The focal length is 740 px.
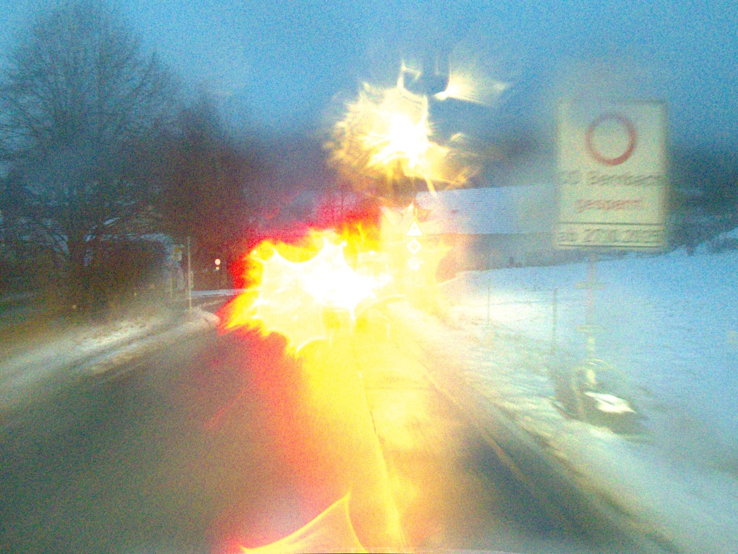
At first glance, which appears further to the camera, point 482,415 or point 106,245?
point 106,245

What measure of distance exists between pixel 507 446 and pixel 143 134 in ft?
68.8

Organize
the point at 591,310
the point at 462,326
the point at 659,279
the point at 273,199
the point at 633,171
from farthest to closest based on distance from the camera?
the point at 273,199
the point at 659,279
the point at 591,310
the point at 462,326
the point at 633,171

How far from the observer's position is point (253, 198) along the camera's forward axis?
61.9 m

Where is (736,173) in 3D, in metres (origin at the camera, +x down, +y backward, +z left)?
(-1.06, -8.10, -3.95)

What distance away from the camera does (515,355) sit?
566 inches

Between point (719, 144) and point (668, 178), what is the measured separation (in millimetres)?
603

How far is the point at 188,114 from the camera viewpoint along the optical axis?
2898 centimetres

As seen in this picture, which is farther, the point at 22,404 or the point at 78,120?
the point at 78,120

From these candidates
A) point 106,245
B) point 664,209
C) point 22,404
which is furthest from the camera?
point 106,245

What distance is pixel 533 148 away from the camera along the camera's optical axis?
8343 mm

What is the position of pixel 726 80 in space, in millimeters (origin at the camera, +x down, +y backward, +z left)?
(-1981, -7949, -3777)

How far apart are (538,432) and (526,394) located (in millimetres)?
1542

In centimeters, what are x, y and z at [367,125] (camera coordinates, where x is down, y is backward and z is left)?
(-516, -2658, 5)

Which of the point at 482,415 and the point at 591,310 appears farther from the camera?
the point at 591,310

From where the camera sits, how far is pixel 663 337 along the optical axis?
16.5 m

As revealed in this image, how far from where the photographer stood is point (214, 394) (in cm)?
958

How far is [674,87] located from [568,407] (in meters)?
3.59

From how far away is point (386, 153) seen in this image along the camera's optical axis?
26.6 m

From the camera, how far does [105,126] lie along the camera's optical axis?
27943mm

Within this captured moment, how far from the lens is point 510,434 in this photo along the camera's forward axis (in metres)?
7.77

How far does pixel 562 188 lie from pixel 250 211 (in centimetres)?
5594

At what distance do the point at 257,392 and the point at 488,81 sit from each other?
4.69 metres
